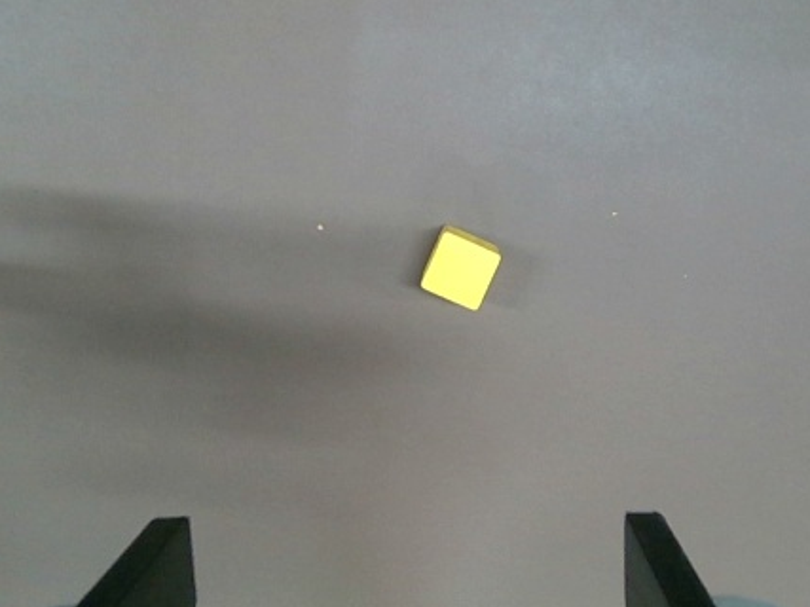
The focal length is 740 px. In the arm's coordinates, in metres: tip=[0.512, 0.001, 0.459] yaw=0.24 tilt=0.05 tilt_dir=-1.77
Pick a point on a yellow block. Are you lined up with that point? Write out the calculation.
Yellow block: pixel (463, 262)
Where the gripper would land: (449, 254)
Offset right in the image ≈ 0.011 m
Offset up in the image ≈ -0.006 m
Image right, in the arm's axes = (cos(yaw), sin(yaw)) = (cos(0.24), sin(0.24)) = (0.971, 0.238)
Image up, in the arm's axes = (-sin(yaw), cos(yaw)) = (-0.238, 0.971)
Move = offset right × image right + offset up × image up = 0.011 × (0.971, 0.238) + (-0.006) × (-0.238, 0.971) = (0.012, -0.003) m
Goal = tip + move = (0.512, 0.001) + (0.012, -0.003) = (0.524, -0.002) m
Distance to move = √(0.012² + (-0.003)²) = 0.012 m
Lined up (within 0.02 m)? 0.012 < 0.02, so yes
